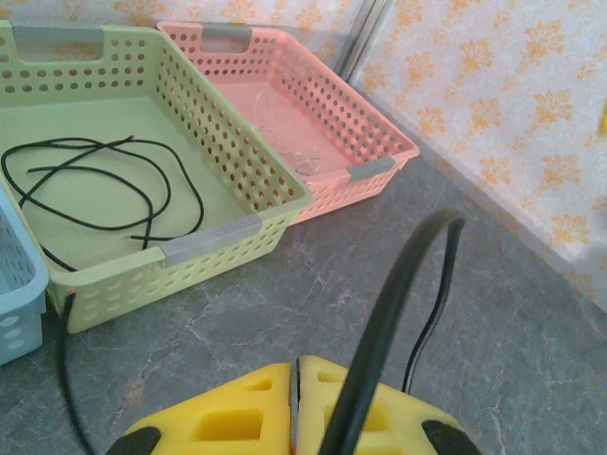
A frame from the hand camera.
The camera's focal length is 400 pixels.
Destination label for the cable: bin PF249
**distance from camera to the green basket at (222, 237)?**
273 mm

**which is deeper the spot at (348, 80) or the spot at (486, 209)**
the spot at (348, 80)

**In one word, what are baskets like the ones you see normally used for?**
Storage

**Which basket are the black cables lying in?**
The green basket

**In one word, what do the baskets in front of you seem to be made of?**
Plastic

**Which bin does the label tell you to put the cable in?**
Bin PF249

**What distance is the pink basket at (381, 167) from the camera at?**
424 mm

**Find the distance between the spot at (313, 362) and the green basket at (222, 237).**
196 mm

